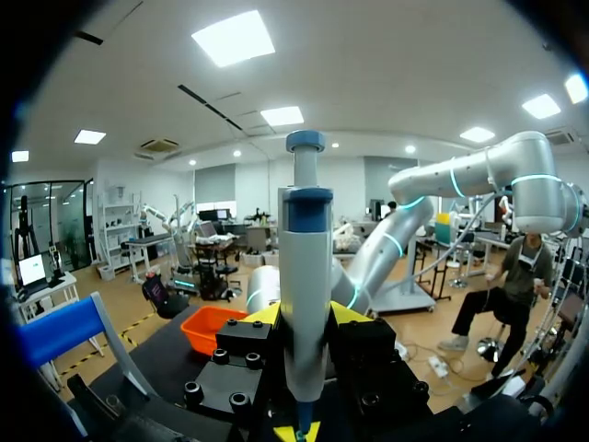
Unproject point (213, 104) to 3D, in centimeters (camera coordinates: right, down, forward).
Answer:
(-125.1, -173.2, 206.7)

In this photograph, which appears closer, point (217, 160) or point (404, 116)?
point (404, 116)

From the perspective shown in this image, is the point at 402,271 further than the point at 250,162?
No

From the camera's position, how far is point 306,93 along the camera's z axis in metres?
2.096

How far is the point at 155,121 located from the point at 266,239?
3.125 m

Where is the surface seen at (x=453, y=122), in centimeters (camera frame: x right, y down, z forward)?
(251.7, -183.1, 219.1)

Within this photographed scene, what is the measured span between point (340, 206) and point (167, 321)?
15.208ft

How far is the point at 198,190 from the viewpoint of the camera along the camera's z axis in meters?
5.462

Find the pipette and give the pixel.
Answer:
(306, 275)

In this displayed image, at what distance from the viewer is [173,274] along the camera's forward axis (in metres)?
2.404

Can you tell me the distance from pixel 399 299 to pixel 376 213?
322.0cm

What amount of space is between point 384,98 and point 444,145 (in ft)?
7.935

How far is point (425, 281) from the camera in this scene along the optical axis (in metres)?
2.549

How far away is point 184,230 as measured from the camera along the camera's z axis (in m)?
2.708

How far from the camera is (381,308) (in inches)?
73.36

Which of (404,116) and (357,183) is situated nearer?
(404,116)

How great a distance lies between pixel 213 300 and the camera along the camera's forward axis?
2.258 m

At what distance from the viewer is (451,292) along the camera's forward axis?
2.096 metres
